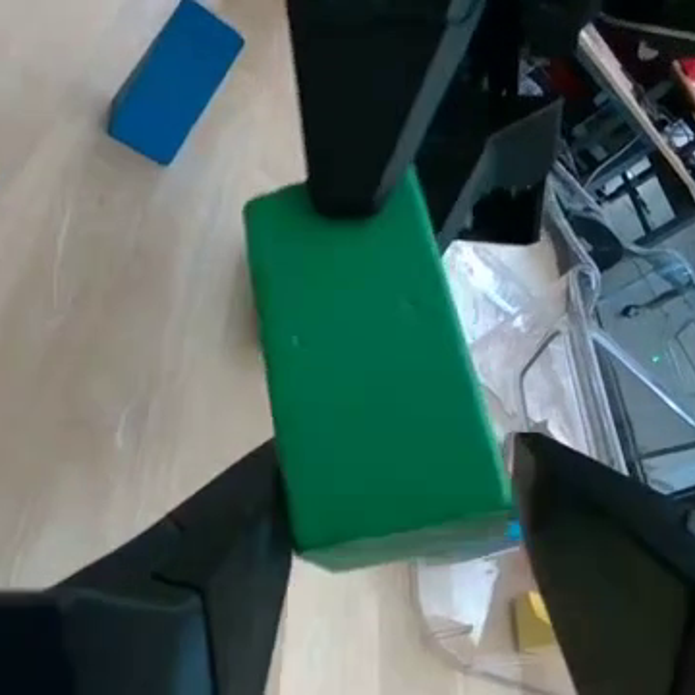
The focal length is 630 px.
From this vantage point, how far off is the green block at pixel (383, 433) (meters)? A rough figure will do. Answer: 0.08
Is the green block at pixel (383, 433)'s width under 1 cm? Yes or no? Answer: no
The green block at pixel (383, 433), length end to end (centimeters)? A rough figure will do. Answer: 5
